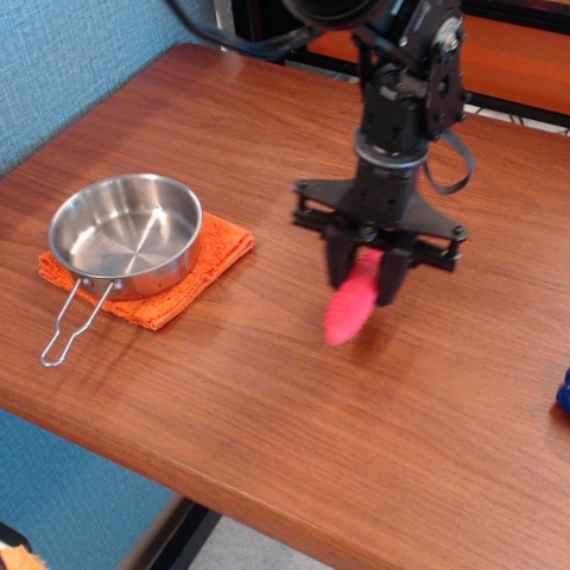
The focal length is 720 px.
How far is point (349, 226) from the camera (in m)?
0.421
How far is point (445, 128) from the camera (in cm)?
36.6
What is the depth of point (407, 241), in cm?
41.1
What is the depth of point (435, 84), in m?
0.327
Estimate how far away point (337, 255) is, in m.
0.424
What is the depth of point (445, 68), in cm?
32.7
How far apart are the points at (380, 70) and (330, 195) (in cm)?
7.7
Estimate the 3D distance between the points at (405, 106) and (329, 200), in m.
0.084
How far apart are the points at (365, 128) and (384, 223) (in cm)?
5.7
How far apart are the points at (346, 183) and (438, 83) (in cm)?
10.4
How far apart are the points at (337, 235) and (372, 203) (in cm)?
3.2
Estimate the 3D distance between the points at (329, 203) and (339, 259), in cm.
3.7
